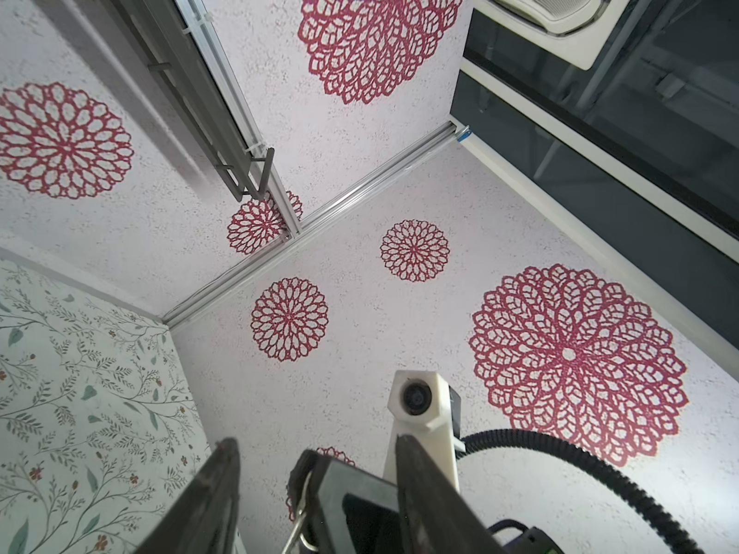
Is distance camera to the ringed key at (301, 520) smaller than 6 inches? Yes or no? Answer: yes
What is the true 3D distance from the surface at (3, 352) to the ringed key at (301, 520) (inches)? Answer: 18.2 inches
The surface at (683, 134) farther than the surface at (3, 352) by (inches)? Answer: 63.2 inches
What is the distance between the surface at (451, 507) and the surface at (512, 267), measured point to point (inches)? Answer: 30.1 inches
Distance from camera: which is greater, the surface at (451, 507) or the surface at (512, 267)? Answer: the surface at (512, 267)
Checking: how far is the surface at (478, 490) from the surface at (683, 134) (inches)? Answer: 86.8 inches
